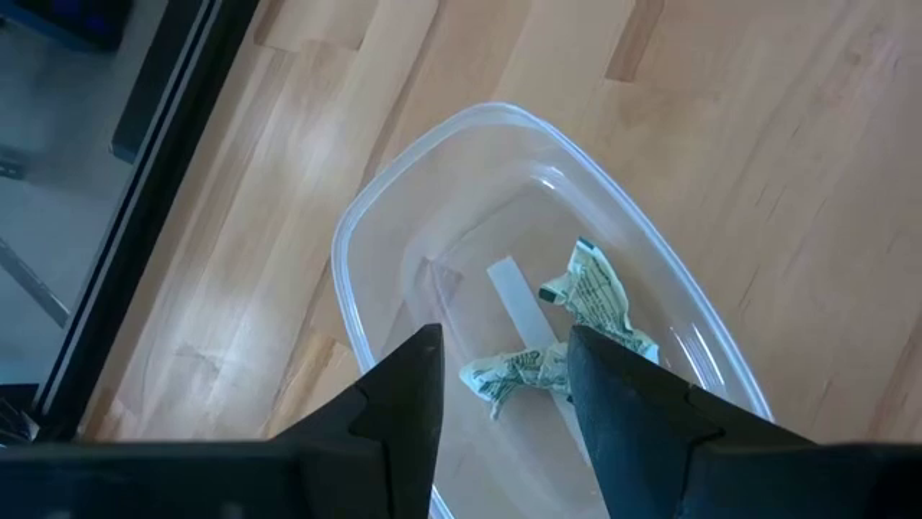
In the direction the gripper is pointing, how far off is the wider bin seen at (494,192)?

0.094 metres

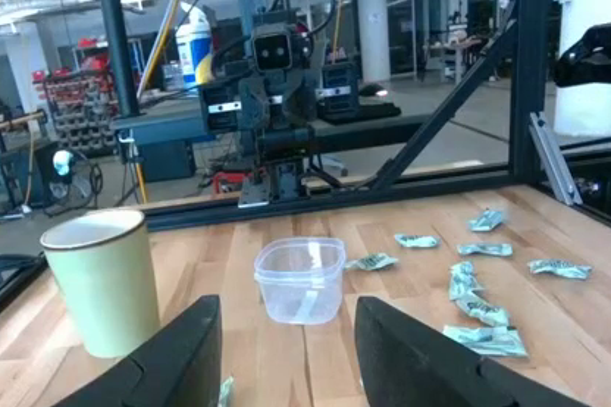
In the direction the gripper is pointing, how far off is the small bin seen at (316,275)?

0.289 metres

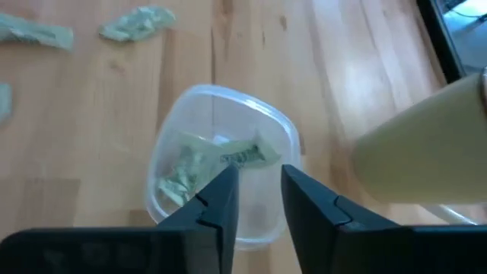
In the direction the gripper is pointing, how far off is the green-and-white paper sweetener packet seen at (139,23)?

0.129 metres

